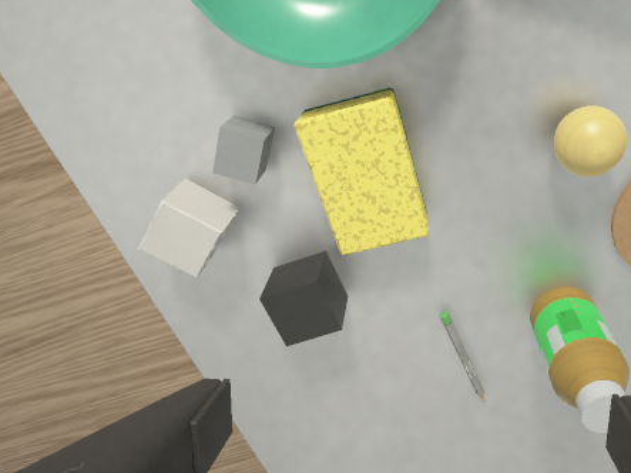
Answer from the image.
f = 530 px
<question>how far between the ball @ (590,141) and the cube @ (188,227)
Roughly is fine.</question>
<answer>10 inches.</answer>
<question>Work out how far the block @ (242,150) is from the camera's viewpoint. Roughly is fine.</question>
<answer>13 inches.</answer>
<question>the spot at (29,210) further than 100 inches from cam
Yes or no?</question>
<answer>No.</answer>
